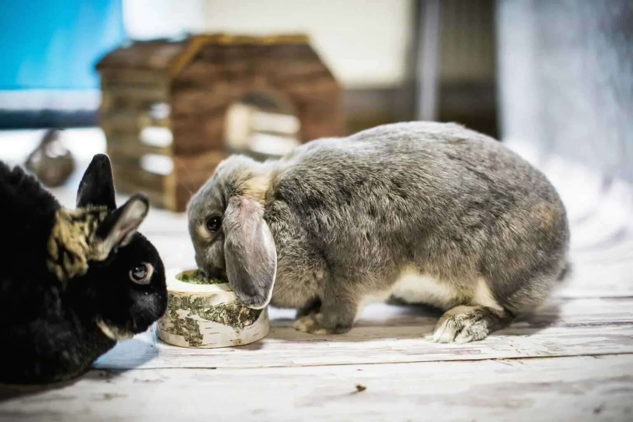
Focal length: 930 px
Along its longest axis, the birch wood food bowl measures 10.2 centimetres.
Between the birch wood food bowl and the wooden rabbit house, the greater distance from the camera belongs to the wooden rabbit house.
